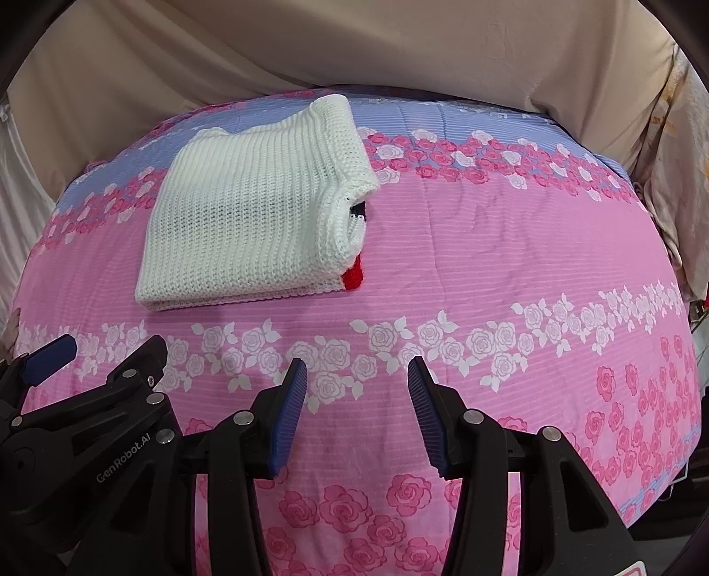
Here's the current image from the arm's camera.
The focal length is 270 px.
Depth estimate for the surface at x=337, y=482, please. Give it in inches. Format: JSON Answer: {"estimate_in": 6.8}
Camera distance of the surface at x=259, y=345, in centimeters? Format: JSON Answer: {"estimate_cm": 22.0}
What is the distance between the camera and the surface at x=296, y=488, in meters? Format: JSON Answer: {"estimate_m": 0.169}
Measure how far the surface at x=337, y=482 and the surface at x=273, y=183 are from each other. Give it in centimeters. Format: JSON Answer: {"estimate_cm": 25.2}
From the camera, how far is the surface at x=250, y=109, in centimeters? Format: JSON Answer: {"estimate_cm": 44.5}
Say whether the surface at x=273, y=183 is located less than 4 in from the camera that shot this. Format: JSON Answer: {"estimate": false}
